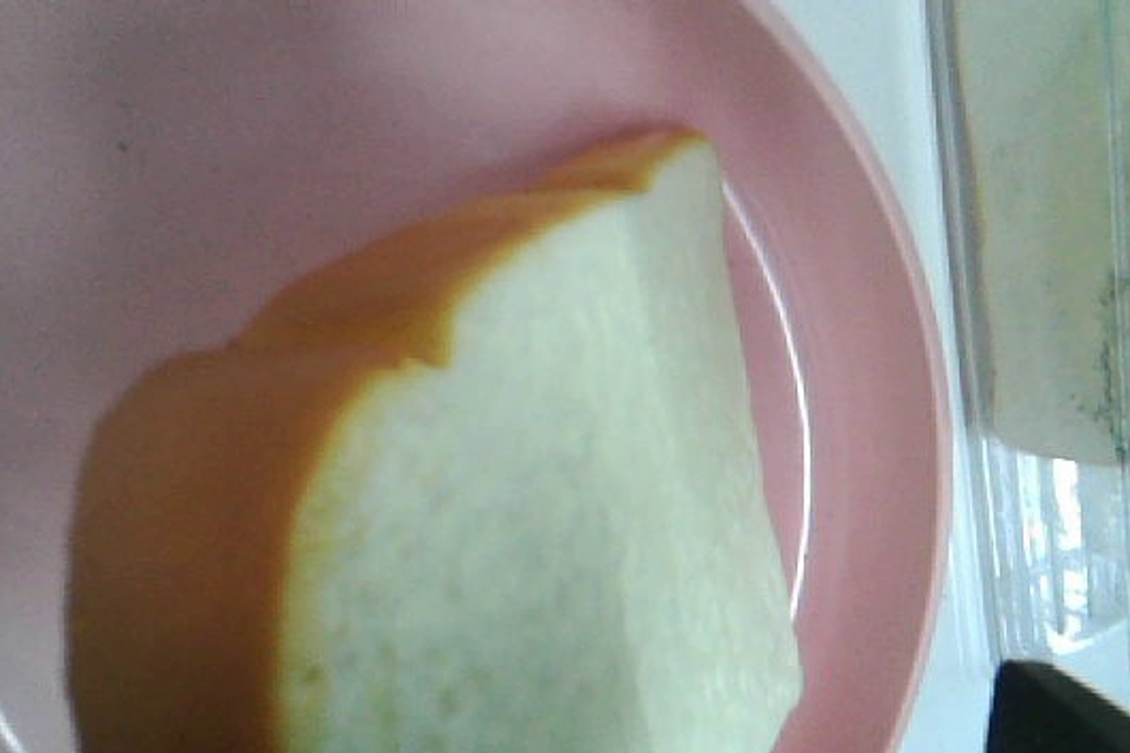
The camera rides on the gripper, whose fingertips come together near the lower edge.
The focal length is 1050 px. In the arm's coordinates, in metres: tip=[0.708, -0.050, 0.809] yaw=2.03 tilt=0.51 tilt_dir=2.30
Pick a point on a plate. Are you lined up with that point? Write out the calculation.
Plate: at (158, 161)
Where the gripper would land: (426, 564)
Offset right in the image ≈ -0.037 m
Offset up in the image ≈ 0.064 m
Image right, in the arm's axes = (cos(yaw), sin(yaw)) = (cos(2.03), sin(2.03)) = (-0.443, 0.896)
Image up, in the arm's axes = (-sin(yaw), cos(yaw)) = (-0.896, -0.443)
Move = offset right · image right + offset up · image up = -0.037 · (-0.443, 0.896) + 0.064 · (-0.896, -0.443) = (-0.041, -0.062) m
New position = tip + move = (0.708, -0.050) + (-0.041, -0.062) = (0.667, -0.112) m
Distance to move = √((-0.041)² + (-0.062)²) = 0.074 m
Lined up (within 0.02 m)? 0.074 ≥ 0.02, so no
